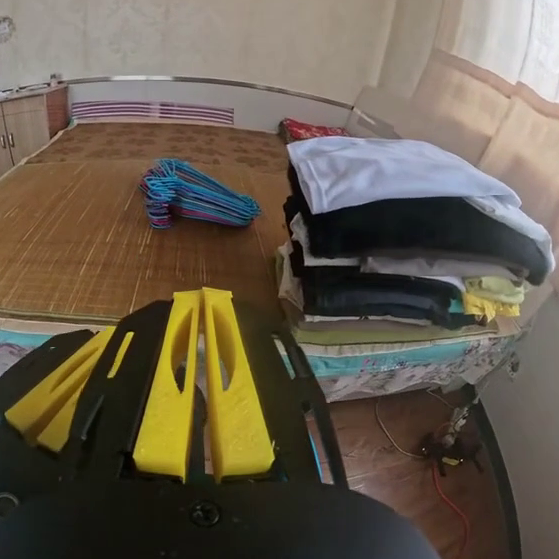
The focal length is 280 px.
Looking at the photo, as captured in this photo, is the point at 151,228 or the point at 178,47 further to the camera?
the point at 178,47

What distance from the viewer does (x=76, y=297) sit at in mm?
546

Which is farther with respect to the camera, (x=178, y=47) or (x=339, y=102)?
(x=339, y=102)

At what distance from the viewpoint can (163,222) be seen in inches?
32.96

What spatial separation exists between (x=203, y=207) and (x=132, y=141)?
1123 mm

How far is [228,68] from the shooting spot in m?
1.844

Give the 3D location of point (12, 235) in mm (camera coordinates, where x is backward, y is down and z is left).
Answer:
(-629, -166, 851)

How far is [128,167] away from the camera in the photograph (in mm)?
1170

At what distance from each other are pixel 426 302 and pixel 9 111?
103.04 inches

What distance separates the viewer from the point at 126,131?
5.418 feet

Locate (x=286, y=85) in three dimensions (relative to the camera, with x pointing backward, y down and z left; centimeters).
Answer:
(-203.4, -157.2, -14.2)

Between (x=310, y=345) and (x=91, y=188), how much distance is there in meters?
1.038

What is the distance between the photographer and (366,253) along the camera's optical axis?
438 millimetres

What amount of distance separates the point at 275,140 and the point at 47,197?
1689 mm

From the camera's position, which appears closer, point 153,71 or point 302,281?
point 302,281

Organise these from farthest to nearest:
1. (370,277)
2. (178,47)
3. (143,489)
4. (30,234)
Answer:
(178,47)
(30,234)
(370,277)
(143,489)

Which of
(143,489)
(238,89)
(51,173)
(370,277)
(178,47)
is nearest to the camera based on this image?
(143,489)

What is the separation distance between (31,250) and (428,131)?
6.749 ft

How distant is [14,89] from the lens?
1.319 metres

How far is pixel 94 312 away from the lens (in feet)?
1.754

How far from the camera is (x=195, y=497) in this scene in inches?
1.68

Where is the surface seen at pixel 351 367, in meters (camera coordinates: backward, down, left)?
(-0.732, 0.228, -0.200)

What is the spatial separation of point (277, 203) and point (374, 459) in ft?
3.858
